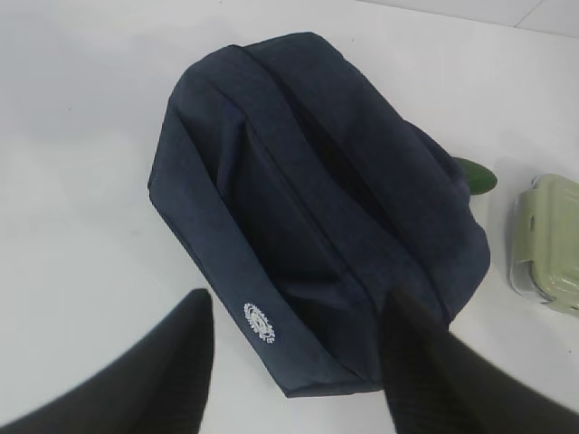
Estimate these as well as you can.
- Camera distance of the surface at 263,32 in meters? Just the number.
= 0.503
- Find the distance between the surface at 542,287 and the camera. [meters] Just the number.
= 0.432
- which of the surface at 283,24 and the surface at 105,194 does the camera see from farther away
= surface at 283,24
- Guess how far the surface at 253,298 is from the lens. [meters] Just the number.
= 0.308
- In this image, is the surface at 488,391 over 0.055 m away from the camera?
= yes
